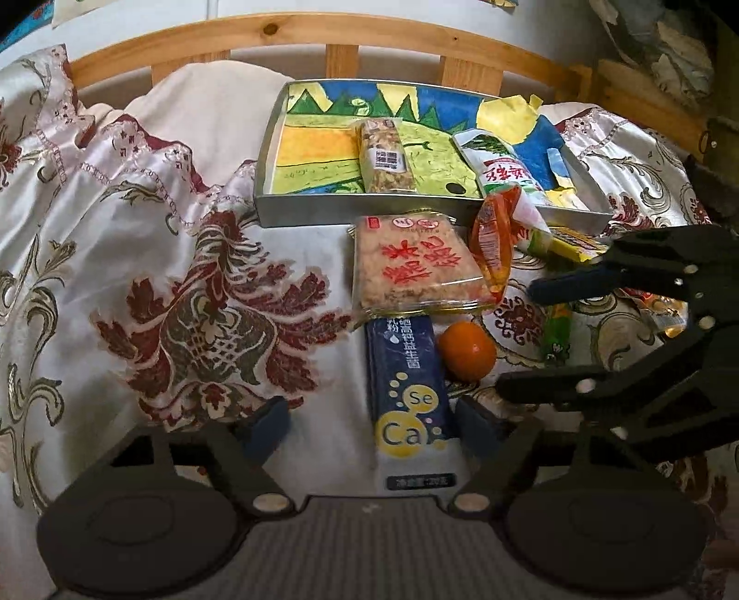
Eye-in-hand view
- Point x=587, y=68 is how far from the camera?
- 444 mm
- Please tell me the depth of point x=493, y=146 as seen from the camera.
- 336 mm
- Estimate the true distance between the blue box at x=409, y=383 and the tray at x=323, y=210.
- 161 mm
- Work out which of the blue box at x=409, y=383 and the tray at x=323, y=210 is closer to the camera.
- The blue box
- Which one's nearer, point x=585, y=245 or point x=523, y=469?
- Point x=523, y=469
